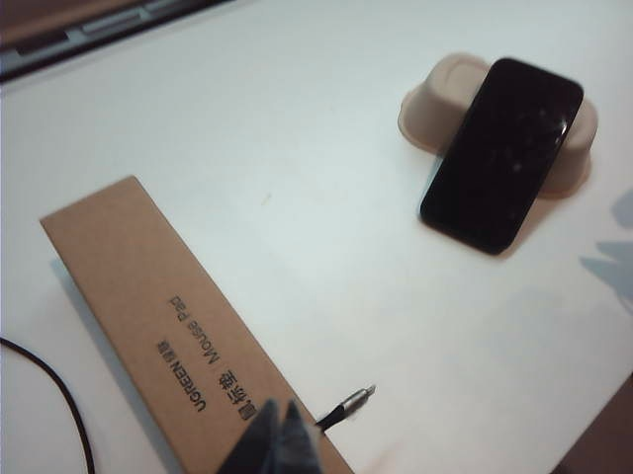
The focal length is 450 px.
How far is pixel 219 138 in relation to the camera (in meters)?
0.44

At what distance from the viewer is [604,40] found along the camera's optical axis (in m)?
0.58

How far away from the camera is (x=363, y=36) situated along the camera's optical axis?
54.6 centimetres

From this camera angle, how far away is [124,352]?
0.25 meters

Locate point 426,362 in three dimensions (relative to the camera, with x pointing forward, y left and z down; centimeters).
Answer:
(33.0, -7.5, 9.2)

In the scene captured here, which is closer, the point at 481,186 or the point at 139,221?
the point at 139,221

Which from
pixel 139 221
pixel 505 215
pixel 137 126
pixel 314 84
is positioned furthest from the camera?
pixel 314 84

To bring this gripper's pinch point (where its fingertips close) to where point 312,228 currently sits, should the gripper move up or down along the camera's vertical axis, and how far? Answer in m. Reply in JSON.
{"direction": "up", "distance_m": 0.046}

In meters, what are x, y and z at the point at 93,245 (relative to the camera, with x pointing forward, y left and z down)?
(0.288, 0.148, 0.005)

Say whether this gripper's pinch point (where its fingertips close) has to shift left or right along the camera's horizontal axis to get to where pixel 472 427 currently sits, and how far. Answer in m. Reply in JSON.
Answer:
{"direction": "right", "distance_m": 0.110}

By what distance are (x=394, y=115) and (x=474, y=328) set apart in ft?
0.78

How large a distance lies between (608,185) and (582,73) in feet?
0.58

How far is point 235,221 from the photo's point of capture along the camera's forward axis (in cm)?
38.5

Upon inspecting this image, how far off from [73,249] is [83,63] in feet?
0.97

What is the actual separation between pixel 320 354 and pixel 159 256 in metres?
0.13

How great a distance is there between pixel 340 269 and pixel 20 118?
13.57 inches

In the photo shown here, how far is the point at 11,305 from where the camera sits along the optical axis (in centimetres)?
33.0

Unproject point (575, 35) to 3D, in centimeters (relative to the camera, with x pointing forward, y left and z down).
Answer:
(57.7, -32.0, -26.1)

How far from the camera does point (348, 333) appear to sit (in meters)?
0.34

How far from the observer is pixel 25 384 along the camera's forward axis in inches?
11.86

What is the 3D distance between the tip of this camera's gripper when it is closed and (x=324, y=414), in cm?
22.6

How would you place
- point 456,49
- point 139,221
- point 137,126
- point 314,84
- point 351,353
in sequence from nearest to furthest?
point 139,221, point 351,353, point 137,126, point 314,84, point 456,49

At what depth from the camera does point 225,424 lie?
0.24 meters

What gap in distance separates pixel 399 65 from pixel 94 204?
0.37 metres

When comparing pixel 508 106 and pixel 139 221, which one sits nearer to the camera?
pixel 139 221

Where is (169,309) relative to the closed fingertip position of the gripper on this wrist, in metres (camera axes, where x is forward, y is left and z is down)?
(0.173, 0.083, 0.005)

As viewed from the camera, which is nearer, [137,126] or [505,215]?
[505,215]
